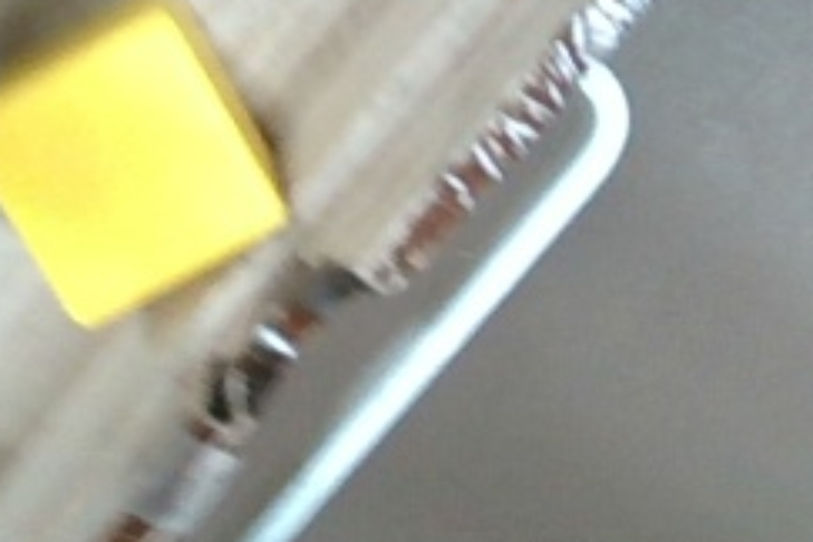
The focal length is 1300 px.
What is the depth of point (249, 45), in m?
0.301
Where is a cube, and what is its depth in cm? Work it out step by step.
Position in the image: (115, 155)
Opposite edges: (50, 37), (194, 278)
Apparent size = √((194 - 50)² + (278 - 37)²) = 281 px
Actual size ≈ 5.7 cm
Distance from the camera = focal length · actual size / apparent size = 1300 · 5.7 / 281 = 26.4 cm
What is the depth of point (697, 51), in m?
0.426
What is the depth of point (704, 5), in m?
0.422
